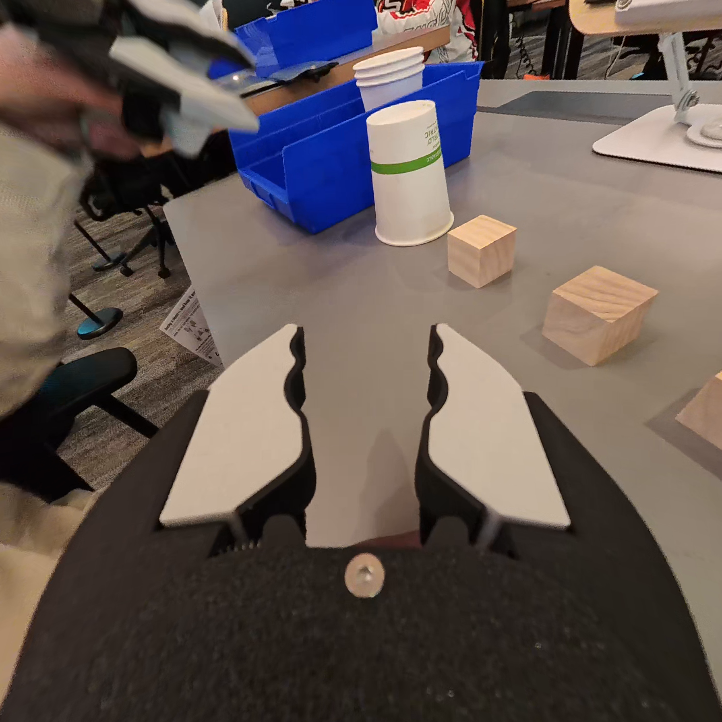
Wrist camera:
Find the distance between the spot at pixel [298, 348] and the spot at pixel [467, 232]. I need it in centimetres. Tell me briefly. -> Roughly 21 centimetres in a straight line.
Find the distance between the spot at pixel [628, 507] and the spot at pixel [85, 197]. I need it in centimetres. Tell me briefly. -> Roughly 260 centimetres in a straight line.
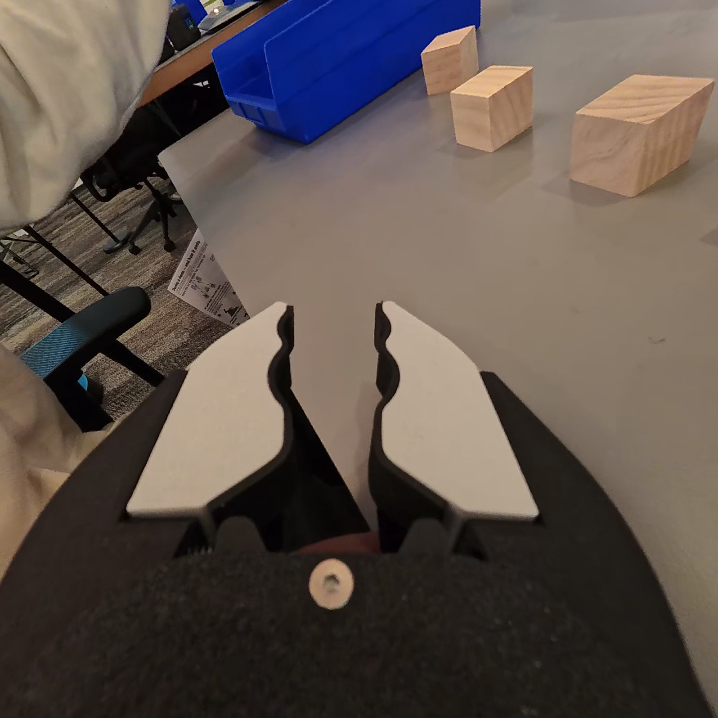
Find the distance between the spot at pixel [291, 164] and the spot at pixel [244, 437]. I need it in centimetres. Tell me briefly. -> Roughly 39 centimetres in a straight line.
Find the distance between the spot at pixel [578, 509] and the spot at pixel [34, 392]. I need it in centimetres. Tell me briefly. -> Roughly 35 centimetres in a straight line.
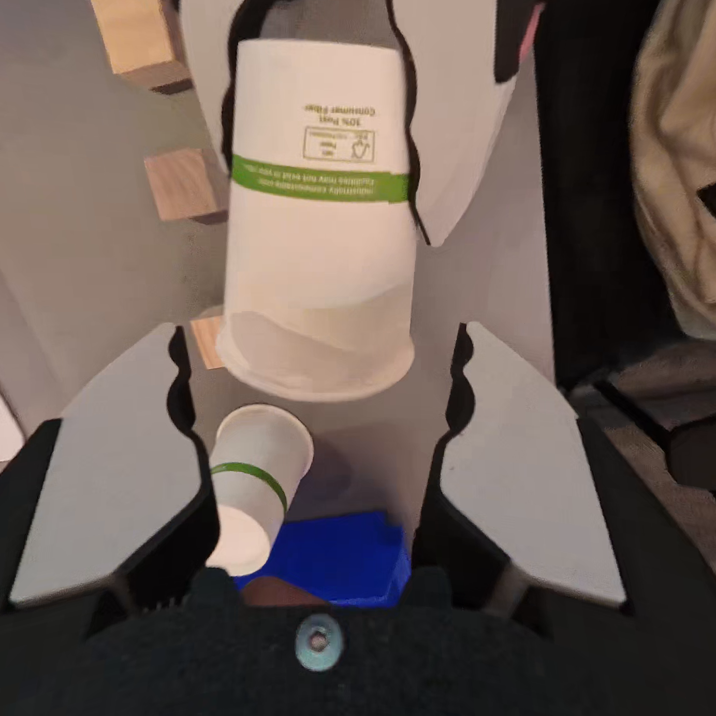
Find the distance between the spot at pixel [692, 566] and the spot at pixel [237, 425]. I need it in centimetres. Tell me briefly. -> Roughly 32 centimetres in a straight line.
Find the distance between the spot at pixel [261, 248] and the spot at pixel [458, 118]. I need it in centimetres. Tell me briefly. -> Roughly 7 centimetres in a straight line.
